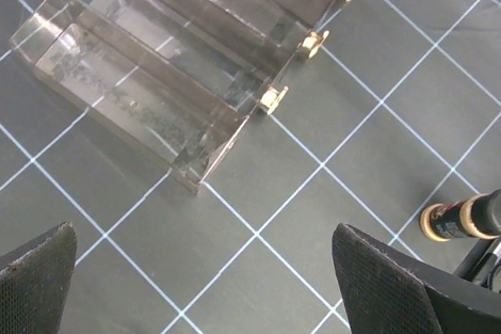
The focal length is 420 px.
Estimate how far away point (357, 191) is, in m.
0.449
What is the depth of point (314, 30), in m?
0.443
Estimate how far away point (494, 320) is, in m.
0.067
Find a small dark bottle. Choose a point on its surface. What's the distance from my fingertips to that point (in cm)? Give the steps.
Where the fingertips would meet: at (203, 235), depth ≈ 14.9 cm
Small dark bottle: at (497, 213), depth ≈ 34.5 cm
Forward = object depth - fingertip depth = 34.5 - 14.9 = 19.6 cm
Right of the fingertips ≈ 24.0 cm
Down from the fingertips ≈ 0.7 cm
Total distance = √(forward² + right² + down²) = √(19.6² + 24.0² + 0.7²) = 31.0 cm
